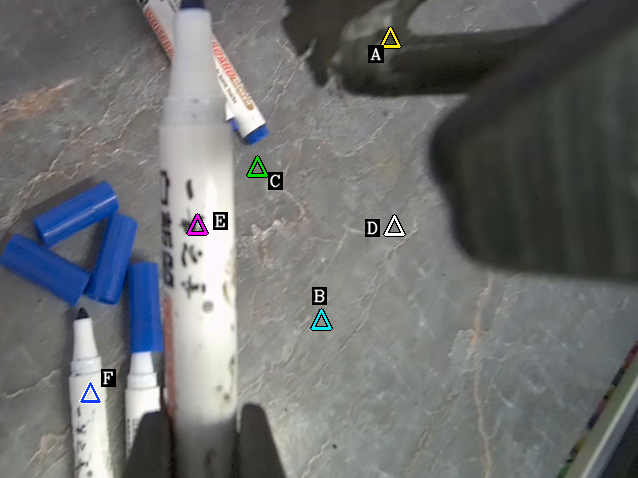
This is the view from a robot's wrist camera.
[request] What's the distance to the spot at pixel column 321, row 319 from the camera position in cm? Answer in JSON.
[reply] {"result_cm": 25.3}
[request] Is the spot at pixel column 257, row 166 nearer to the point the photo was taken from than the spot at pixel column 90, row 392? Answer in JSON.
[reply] {"result": false}
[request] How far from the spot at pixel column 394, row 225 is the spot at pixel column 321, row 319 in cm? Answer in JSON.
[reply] {"result_cm": 7.6}
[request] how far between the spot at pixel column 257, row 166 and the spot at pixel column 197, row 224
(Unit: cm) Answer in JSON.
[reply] {"result_cm": 17.1}
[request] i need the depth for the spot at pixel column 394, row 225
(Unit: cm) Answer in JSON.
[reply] {"result_cm": 29.8}
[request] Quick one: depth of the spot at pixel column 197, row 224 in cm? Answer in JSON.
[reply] {"result_cm": 8.1}
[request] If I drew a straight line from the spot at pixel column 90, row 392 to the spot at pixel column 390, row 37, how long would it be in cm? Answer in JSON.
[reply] {"result_cm": 15.2}
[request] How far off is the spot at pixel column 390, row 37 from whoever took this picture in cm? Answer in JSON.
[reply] {"result_cm": 9.0}
